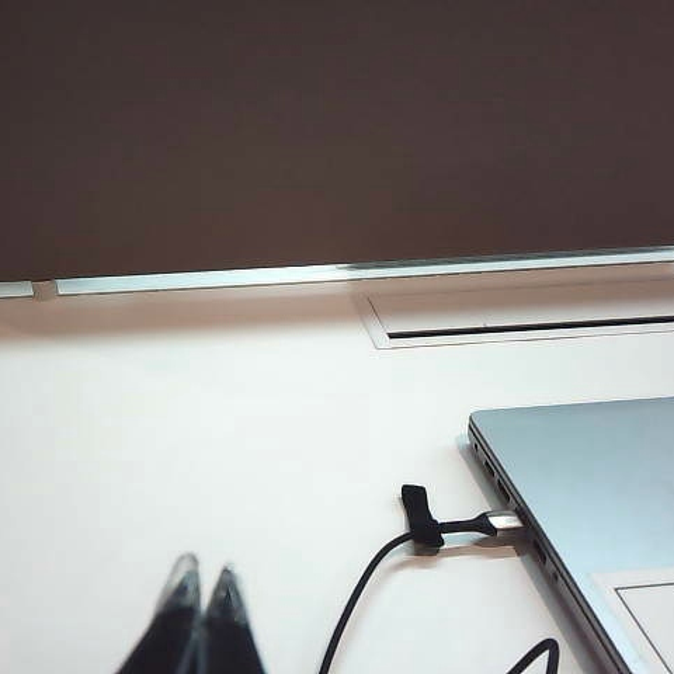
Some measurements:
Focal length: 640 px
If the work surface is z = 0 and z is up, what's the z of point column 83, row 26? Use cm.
It's 24.2 cm up.
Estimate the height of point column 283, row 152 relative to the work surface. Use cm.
Its height is 13.6 cm.
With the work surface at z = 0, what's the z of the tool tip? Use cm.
The drop is 16.4 cm.
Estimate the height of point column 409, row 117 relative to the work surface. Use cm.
Its height is 16.1 cm.
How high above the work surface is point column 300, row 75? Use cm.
Its height is 19.9 cm.
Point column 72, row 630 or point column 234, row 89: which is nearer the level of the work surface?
It's point column 72, row 630.
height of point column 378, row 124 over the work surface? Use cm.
It's 15.6 cm up.
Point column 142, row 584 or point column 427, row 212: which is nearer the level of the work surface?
It's point column 142, row 584.
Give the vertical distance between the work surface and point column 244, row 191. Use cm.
Its height is 10.3 cm.
